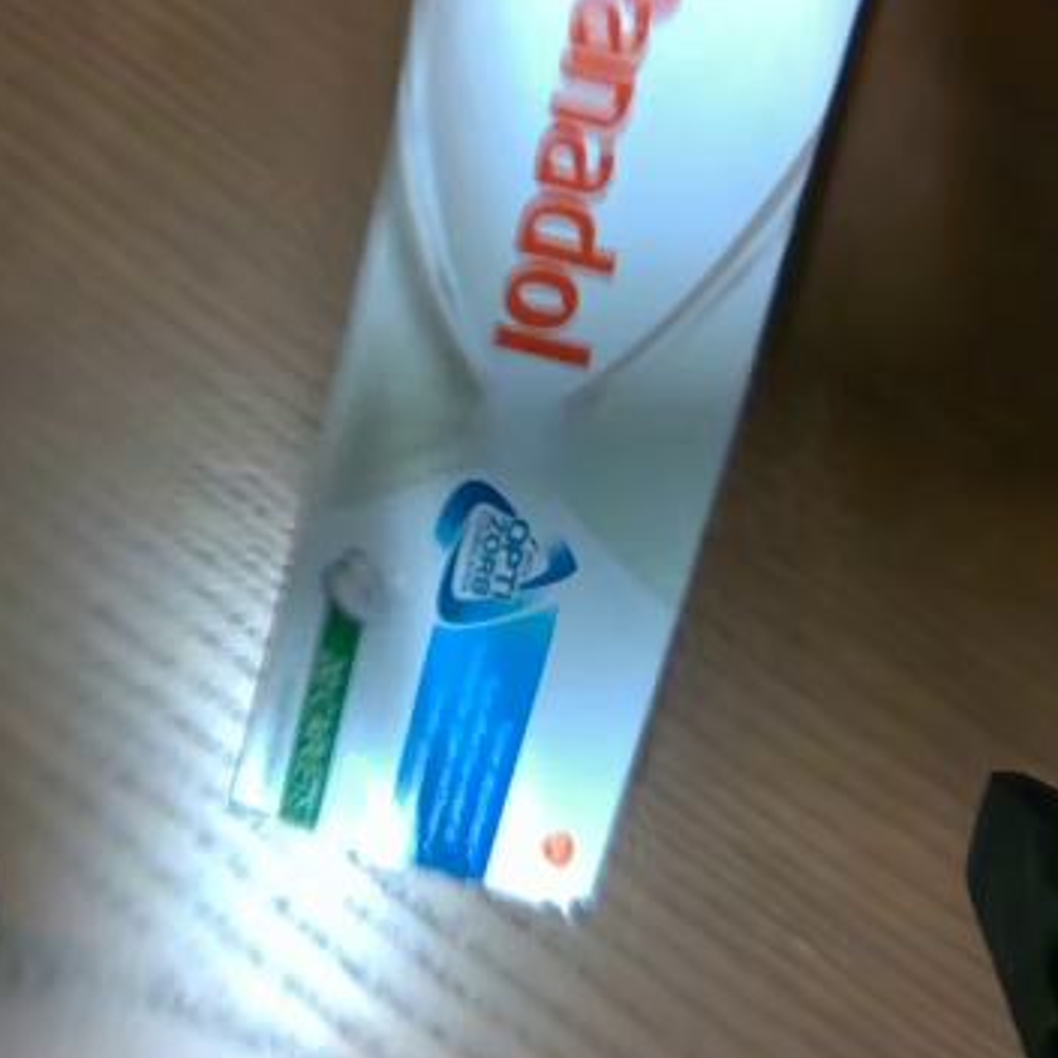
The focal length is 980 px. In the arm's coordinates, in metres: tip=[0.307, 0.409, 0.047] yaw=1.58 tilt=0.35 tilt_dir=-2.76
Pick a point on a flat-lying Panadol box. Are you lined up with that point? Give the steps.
Flat-lying Panadol box: at (551, 440)
Going straight down, the gripper lands at: (483, 782)
Offset right in the picture ≈ 0.007 m
Offset up in the picture ≈ 0.042 m
Picture right, in the arm's axes = (cos(yaw), sin(yaw)) = (cos(1.58), sin(1.58)) = (-0.009, 1.000)
Picture up, in the arm's axes = (-sin(yaw), cos(yaw)) = (-1.000, -0.009)
Move = offset right × picture right + offset up × picture up = 0.007 × (-0.009, 1.000) + 0.042 × (-1.000, -0.009) = (-0.042, 0.007) m
New position = tip + move = (0.307, 0.409) + (-0.042, 0.007) = (0.265, 0.416) m
Distance to move = √((-0.042)² + 0.007²) = 0.043 m
Lined up (within 0.02 m)? 0.043 ≥ 0.02, so no
